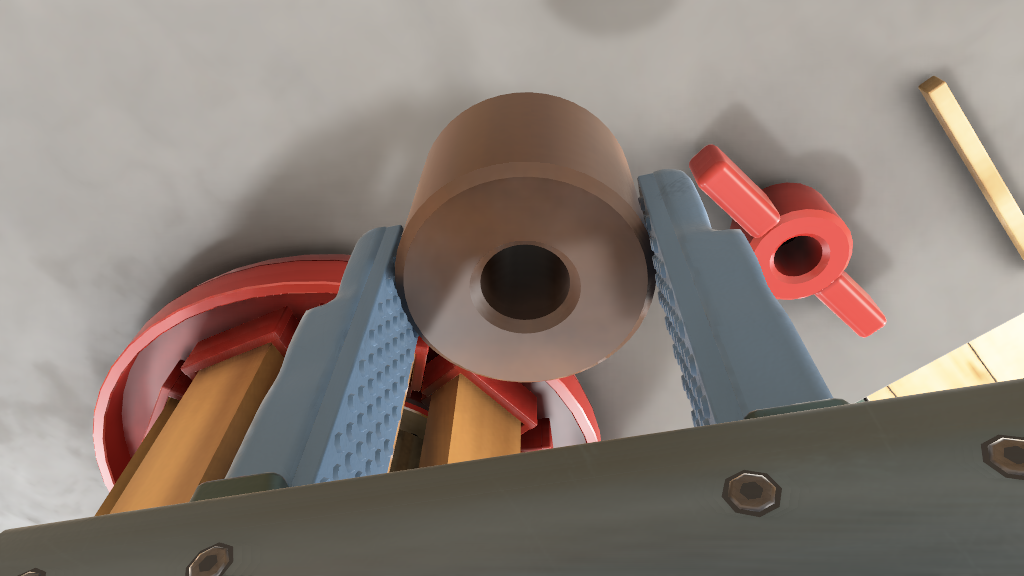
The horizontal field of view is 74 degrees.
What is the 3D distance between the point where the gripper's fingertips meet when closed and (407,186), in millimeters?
119

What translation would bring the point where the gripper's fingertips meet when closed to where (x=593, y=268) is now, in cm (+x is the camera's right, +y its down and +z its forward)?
(1.3, 0.7, -2.1)

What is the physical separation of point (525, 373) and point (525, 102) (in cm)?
5.9

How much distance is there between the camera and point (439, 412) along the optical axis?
26.0cm

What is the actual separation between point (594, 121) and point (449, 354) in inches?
2.42

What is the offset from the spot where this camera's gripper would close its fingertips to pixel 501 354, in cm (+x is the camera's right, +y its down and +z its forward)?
(-0.5, 2.5, -0.9)

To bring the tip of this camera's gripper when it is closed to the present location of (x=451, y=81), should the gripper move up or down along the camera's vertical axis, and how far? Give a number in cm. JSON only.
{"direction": "up", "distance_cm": 6.1}

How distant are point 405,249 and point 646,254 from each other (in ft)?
0.151

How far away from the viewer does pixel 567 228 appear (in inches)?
4.98

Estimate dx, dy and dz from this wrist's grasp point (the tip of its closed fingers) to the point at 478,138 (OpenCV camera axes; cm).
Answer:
(-1.0, -1.9, -1.6)

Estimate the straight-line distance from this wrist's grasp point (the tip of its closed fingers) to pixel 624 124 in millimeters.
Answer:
110

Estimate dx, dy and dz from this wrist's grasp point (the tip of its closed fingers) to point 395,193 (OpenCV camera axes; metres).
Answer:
(-0.048, -0.025, 0.109)

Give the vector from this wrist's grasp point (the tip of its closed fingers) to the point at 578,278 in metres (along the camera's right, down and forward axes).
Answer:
(0.010, 0.009, -0.020)

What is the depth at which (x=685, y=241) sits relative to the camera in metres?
0.115

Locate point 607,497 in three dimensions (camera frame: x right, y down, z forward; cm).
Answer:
(0.9, 1.9, 6.0)

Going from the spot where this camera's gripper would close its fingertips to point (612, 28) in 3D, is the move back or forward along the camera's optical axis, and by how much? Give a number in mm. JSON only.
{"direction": "forward", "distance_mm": 74}

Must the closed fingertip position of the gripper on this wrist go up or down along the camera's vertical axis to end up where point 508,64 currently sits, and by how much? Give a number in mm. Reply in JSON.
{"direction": "up", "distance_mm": 66}

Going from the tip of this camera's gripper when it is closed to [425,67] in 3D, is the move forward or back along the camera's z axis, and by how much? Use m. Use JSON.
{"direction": "forward", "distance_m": 0.082}

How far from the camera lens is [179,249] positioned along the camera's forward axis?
0.909 ft

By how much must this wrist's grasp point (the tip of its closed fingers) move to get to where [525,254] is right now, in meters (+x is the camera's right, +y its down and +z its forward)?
(0.000, 0.003, 0.011)
